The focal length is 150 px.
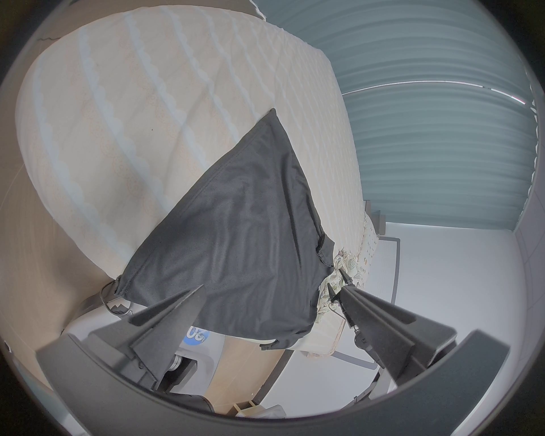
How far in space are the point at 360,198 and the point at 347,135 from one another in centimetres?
59.8

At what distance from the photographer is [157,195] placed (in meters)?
0.145

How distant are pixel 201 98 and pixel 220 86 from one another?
49 millimetres

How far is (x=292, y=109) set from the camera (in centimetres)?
34.4

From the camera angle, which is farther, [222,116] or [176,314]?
[222,116]

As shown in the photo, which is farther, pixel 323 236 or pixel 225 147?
pixel 323 236

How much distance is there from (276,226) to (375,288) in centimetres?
158.3

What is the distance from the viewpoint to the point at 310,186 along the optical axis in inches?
16.82

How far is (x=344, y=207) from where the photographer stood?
0.758 metres

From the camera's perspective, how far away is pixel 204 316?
19.0 centimetres

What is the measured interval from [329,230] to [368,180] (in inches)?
56.06

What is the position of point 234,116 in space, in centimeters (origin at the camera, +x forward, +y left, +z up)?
(21.6, 6.3, 17.2)

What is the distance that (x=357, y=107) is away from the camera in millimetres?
1062

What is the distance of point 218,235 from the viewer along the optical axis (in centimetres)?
20.8

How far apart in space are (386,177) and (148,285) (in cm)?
199.8

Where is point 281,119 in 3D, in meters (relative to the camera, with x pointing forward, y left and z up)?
(0.311, -0.024, 0.235)

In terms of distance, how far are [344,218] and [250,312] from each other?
0.714 metres

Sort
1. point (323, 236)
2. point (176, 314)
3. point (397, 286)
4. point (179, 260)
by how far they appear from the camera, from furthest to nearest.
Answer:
point (397, 286)
point (323, 236)
point (179, 260)
point (176, 314)

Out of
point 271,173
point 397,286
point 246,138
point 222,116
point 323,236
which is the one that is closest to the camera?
point 222,116

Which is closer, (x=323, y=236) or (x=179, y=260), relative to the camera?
(x=179, y=260)

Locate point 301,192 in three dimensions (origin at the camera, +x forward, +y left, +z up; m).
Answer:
(0.376, -0.078, 0.066)

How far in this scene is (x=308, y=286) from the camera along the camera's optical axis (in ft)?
1.478

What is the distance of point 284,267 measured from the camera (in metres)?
0.343
